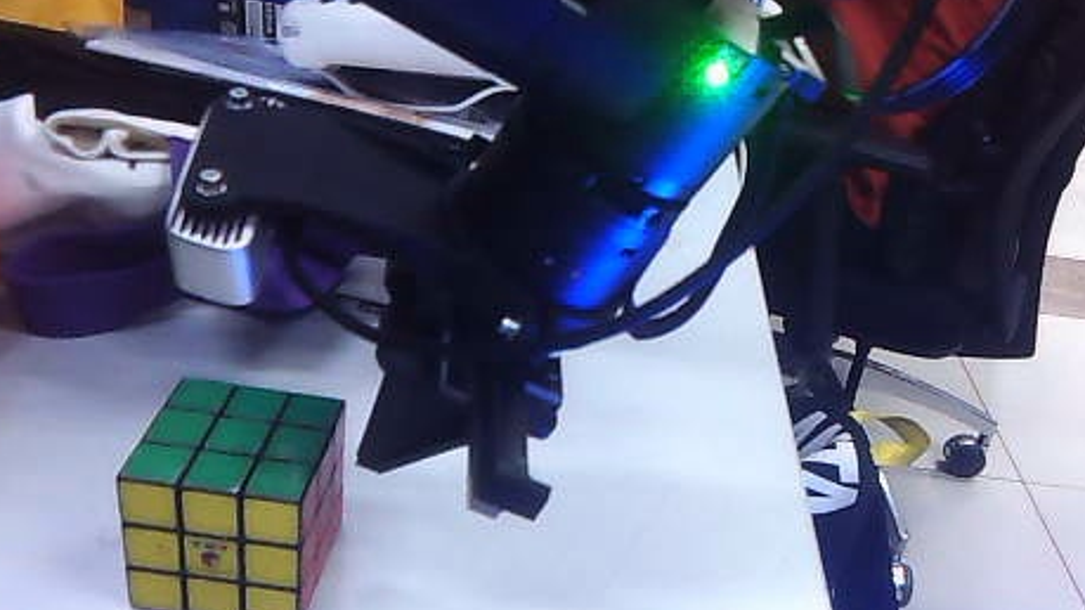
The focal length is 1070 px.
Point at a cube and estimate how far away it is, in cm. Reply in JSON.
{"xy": [228, 490], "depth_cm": 33.3}
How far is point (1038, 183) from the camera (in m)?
1.243
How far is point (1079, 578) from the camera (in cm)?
170.9
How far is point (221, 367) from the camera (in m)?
0.478
